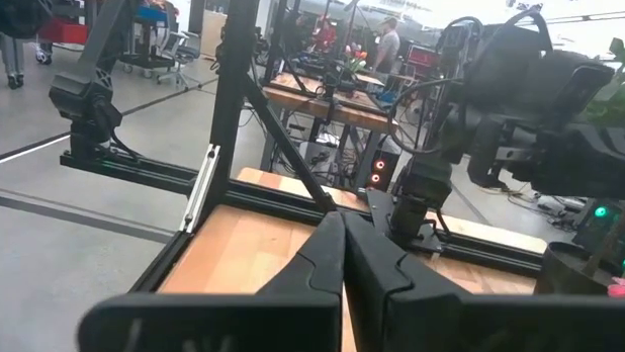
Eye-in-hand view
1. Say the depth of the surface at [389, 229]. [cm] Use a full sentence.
Relative to the camera, the surface at [389, 229] sits at a depth of 60.7 centimetres.
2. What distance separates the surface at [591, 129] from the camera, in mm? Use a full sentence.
The surface at [591, 129] is at a depth of 255 millimetres.
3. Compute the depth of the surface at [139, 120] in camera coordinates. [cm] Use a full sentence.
The surface at [139, 120] appears at a camera distance of 309.0 centimetres.
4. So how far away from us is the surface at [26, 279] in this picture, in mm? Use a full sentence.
The z-distance from the camera to the surface at [26, 279] is 1277 millimetres.
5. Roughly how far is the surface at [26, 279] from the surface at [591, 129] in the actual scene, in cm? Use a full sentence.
A string stretched from the surface at [26, 279] to the surface at [591, 129] would measure 174.2 centimetres.
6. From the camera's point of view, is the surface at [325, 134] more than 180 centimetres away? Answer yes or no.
Yes.
